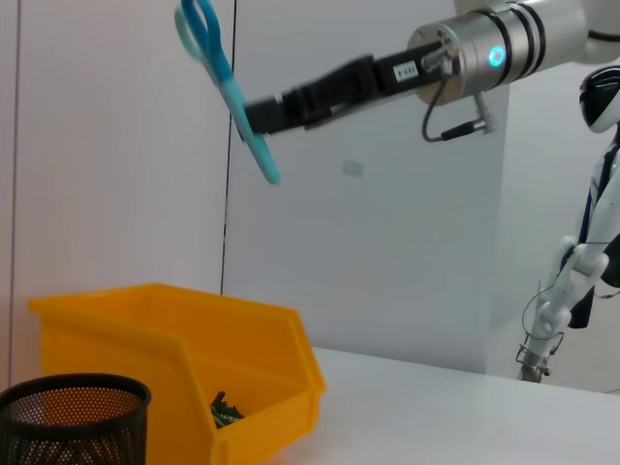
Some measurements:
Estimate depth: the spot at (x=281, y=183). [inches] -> That's 34.6 in.
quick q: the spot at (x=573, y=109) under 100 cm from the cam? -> no
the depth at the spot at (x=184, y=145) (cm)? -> It's 78.5 cm away.
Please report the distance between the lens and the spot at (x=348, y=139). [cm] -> Maybe 84.7 cm.
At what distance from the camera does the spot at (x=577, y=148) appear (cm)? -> The camera is 208.5 cm from the spot at (x=577, y=148).
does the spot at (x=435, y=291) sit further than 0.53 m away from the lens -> yes
